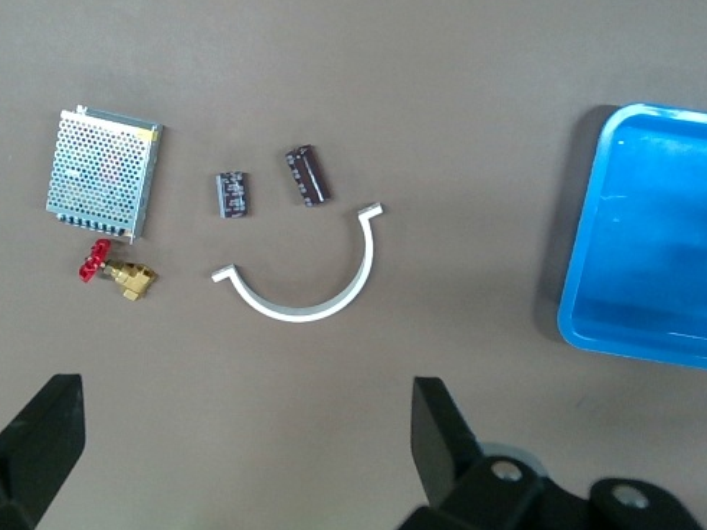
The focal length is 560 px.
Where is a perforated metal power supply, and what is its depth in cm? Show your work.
Location: (107, 150)
Edge pixels: (90, 228), (112, 114)
Apparent size = √((112 − 90)² + (228 − 114)²) = 116 px
True size ≈ 12.5 cm
Distance = focal length × true size / apparent size = 560 × 12.5 / 116 = 60.3 cm
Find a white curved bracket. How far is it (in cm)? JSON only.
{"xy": [269, 308], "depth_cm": 61.6}
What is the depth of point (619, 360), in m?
0.626
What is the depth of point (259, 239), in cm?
62.5
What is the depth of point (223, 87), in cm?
60.3
